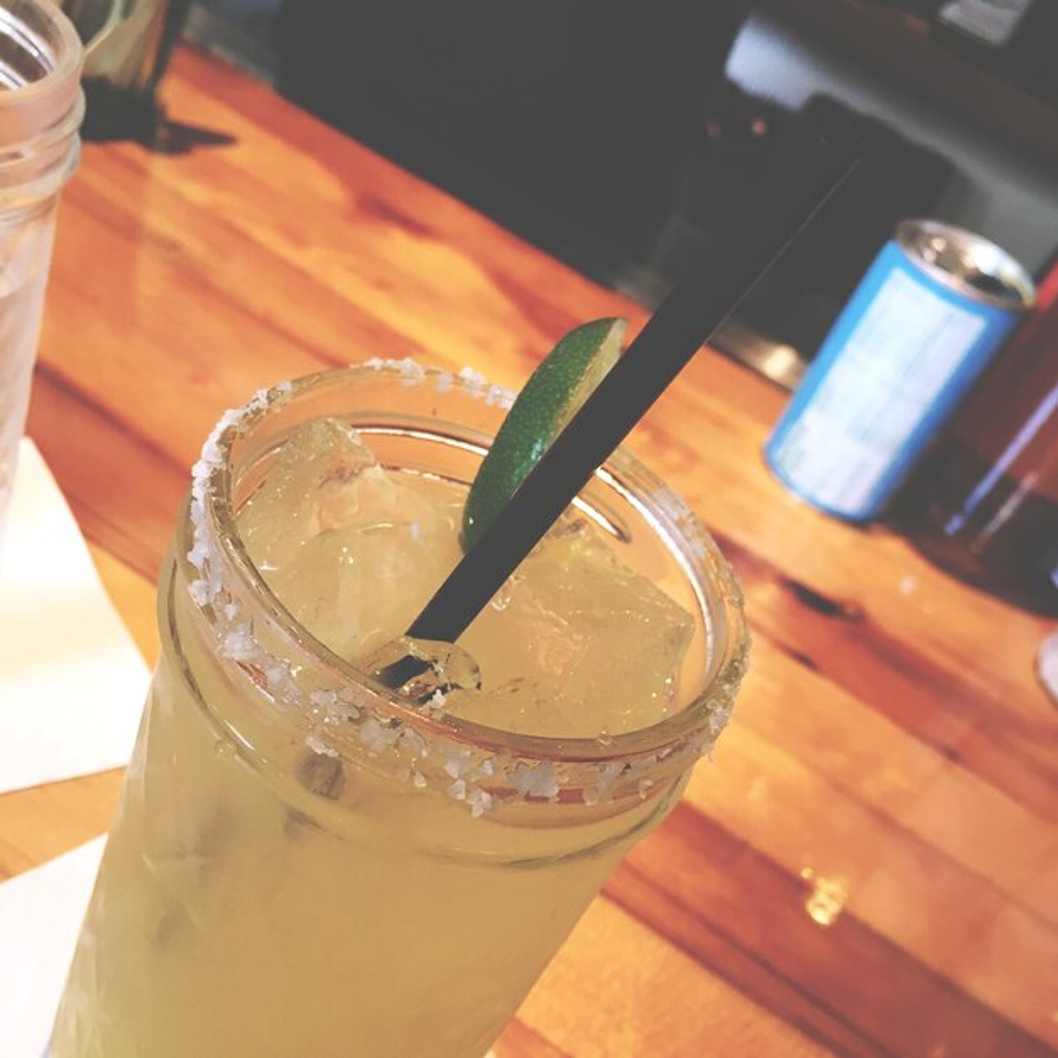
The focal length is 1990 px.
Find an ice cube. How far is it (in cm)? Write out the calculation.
Position in the image: (577, 644)
Endpoints: (448, 702), (671, 600)
Apparent size = √((671 − 448)² + (702 − 600)²) = 245 px
Real size ≈ 3.3 cm
Distance = focal length × real size ÷ apparent size = 1990 × 3.3 ÷ 245 = 26.8 cm
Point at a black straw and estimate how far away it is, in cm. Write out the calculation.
Position in the image: (631, 387)
Endpoints: (421, 638), (837, 147)
Apparent size = √((837 − 421)² + (638 − 147)²) = 644 px
Real size ≈ 7.4 cm
Distance = focal length × real size ÷ apparent size = 1990 × 7.4 ÷ 644 = 22.9 cm
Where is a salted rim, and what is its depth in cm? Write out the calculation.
Position in the image: (394, 708)
Endpoints: (191, 521), (719, 734)
Apparent size = √((719 − 191)² + (734 − 521)²) = 569 px
Real size ≈ 6.8 cm
Distance = focal length × real size ÷ apparent size = 1990 × 6.8 ÷ 569 = 23.8 cm
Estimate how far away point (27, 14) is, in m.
0.30
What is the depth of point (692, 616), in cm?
27.3
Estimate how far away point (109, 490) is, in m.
0.39
